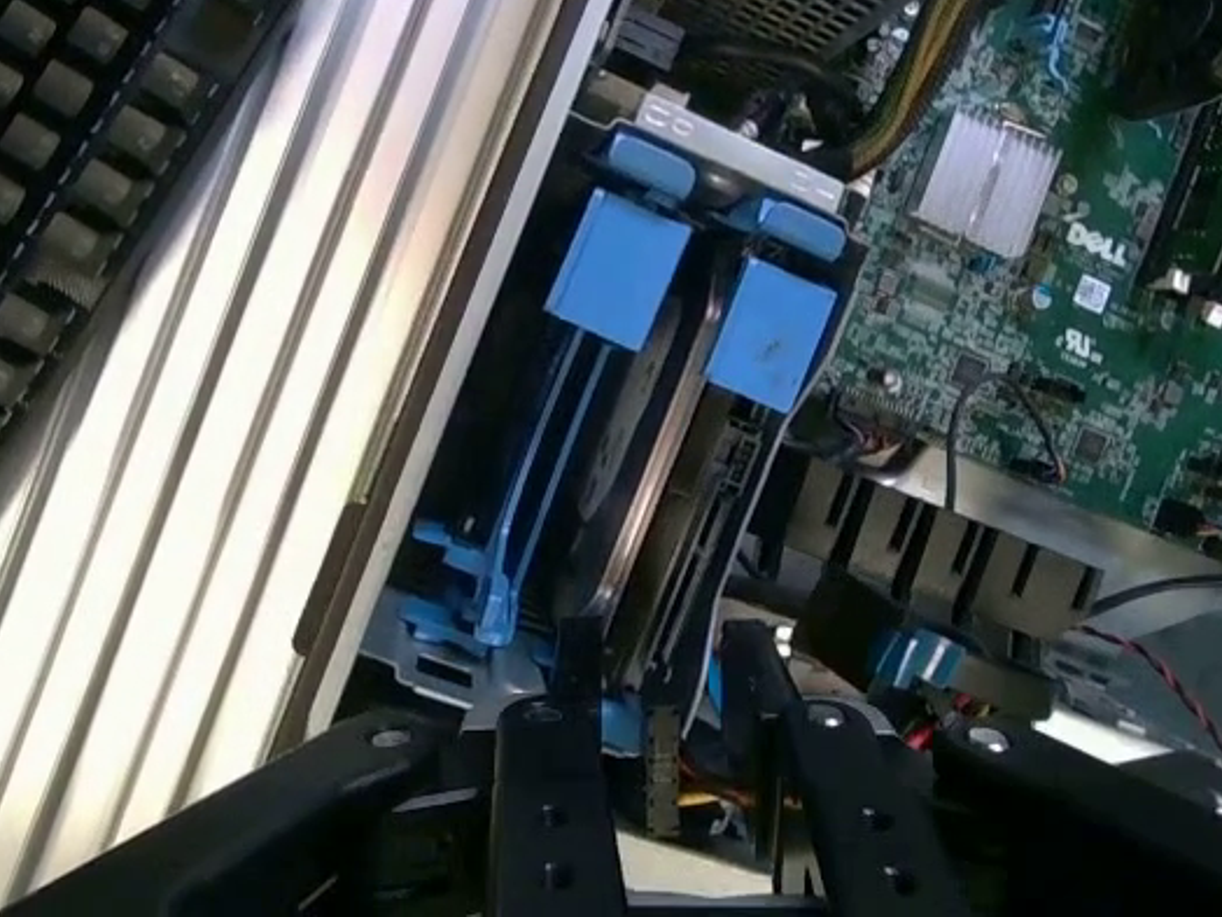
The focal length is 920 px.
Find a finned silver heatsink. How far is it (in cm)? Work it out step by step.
Location: (994, 169)
Opposite edges: (928, 158), (1043, 204)
Size in pixels = √((1043 - 928)² + (204 - 158)²) = 124 px
Physical size ≈ 4.6 cm
Distance = focal length × physical size / size in pixels = 920 × 4.6 / 124 = 34.1 cm
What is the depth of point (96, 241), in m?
0.282
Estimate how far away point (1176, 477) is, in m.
0.355
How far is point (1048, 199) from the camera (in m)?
0.340
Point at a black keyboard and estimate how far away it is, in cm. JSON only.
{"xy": [61, 36], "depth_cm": 27.9}
